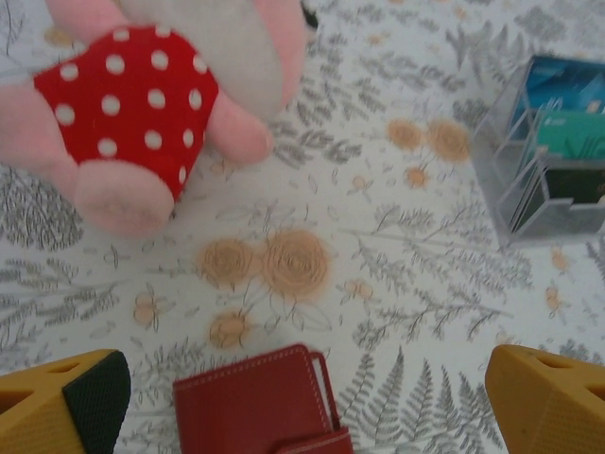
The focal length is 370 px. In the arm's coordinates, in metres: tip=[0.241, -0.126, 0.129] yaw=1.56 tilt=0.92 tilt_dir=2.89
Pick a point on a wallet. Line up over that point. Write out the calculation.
Wallet: at (266, 404)
Going straight down, the gripper lands at: (247, 383)
Offset right in the picture ~ 0.009 m
Offset up in the picture ~ -0.009 m
Picture right, in the arm's axes = (cos(yaw), sin(yaw)) = (cos(1.56), sin(1.56)) = (0.011, 1.000)
Picture up, in the arm's axes = (-sin(yaw), cos(yaw)) = (-1.000, 0.011)
Move = offset right * picture right + offset up * picture up = 0.009 * (0.011, 1.000) + (-0.009) * (-1.000, 0.011) = (0.009, 0.009) m
Goal = tip + move = (0.241, -0.126) + (0.009, 0.009) = (0.250, -0.117) m
Length of the move = sqrt(0.009**2 + 0.009**2) = 0.013 m
Lined up to begin with (within 0.02 m)? 0.013 < 0.02, so yes
